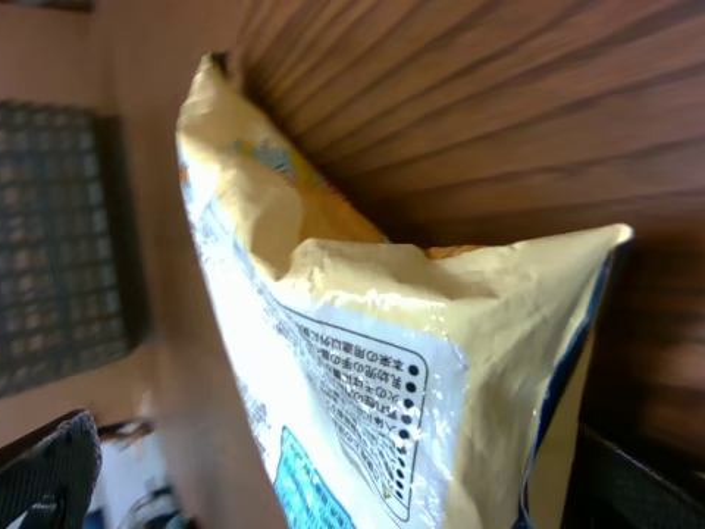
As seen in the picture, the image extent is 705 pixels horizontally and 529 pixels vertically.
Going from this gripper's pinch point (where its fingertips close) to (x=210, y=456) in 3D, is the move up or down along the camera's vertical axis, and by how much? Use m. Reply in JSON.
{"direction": "down", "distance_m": 0.128}

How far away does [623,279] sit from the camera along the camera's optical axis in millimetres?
83

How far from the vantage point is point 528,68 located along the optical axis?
0.092 meters

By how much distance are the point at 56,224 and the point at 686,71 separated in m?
0.664

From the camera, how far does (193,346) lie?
39.2 centimetres

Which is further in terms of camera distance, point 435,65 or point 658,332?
point 435,65

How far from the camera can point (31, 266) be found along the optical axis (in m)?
0.564

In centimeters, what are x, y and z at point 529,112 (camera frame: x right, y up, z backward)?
(3.4, 2.9, -9.3)

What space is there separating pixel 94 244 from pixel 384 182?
58.8 centimetres

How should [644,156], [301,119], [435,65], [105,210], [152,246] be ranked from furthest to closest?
[105,210] > [152,246] > [301,119] > [435,65] > [644,156]

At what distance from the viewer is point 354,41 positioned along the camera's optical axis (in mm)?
138

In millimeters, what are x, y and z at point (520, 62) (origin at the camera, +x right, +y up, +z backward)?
(32, 39, -93)

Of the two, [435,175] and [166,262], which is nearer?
[435,175]

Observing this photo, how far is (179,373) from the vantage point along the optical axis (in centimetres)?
47.0

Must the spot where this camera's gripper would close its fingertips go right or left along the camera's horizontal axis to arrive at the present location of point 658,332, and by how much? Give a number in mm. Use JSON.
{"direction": "right", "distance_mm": 55}

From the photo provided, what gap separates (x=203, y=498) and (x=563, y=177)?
477mm

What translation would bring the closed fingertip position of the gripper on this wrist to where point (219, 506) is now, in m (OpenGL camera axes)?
(-0.106, -0.168, -0.296)

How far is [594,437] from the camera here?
8.5 cm

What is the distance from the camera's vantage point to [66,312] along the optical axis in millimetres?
589

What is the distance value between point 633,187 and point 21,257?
2.159 ft

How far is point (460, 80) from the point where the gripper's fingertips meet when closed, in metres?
0.081

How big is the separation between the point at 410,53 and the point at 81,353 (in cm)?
63.0

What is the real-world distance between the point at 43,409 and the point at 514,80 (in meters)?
1.044

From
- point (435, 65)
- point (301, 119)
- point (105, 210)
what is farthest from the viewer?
point (105, 210)

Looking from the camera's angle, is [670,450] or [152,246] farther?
[152,246]

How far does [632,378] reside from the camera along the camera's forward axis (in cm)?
8.4

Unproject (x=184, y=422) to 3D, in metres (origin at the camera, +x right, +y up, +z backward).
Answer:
(-0.176, -0.165, -0.486)
